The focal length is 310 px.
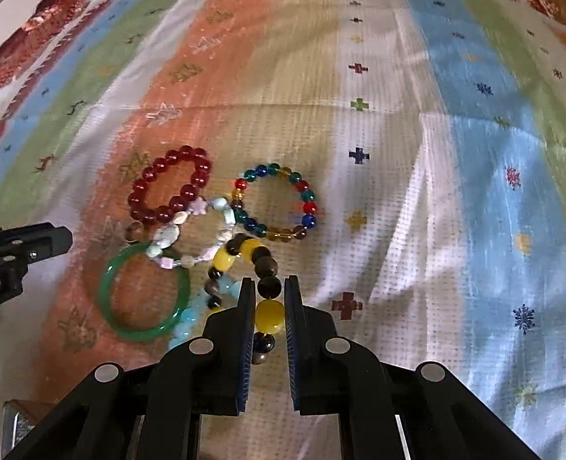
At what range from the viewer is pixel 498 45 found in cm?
29.4

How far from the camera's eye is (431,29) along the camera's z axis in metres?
0.307

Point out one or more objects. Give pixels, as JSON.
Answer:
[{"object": "black-and-yellow bead bracelet", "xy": [268, 318]}]

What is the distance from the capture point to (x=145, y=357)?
0.181m

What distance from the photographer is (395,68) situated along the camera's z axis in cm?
27.2

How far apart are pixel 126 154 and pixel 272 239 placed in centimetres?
16.9

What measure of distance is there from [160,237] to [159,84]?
20.3cm

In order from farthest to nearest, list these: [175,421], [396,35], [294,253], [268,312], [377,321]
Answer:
[396,35] > [294,253] > [377,321] > [268,312] > [175,421]

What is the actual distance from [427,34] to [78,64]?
0.523 m

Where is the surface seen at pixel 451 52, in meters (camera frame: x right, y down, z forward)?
(0.205, -0.210, 0.283)

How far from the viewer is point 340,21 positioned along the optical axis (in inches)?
12.66

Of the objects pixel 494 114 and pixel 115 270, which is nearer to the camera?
pixel 115 270

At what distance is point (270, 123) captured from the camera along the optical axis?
25.4cm

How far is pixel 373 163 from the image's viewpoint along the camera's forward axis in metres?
0.226

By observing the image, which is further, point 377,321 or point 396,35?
point 396,35

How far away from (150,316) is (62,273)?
3.90 inches

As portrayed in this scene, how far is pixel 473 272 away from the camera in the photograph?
18.4cm

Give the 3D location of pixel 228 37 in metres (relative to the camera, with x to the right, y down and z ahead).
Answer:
(-0.068, -0.243, 0.328)
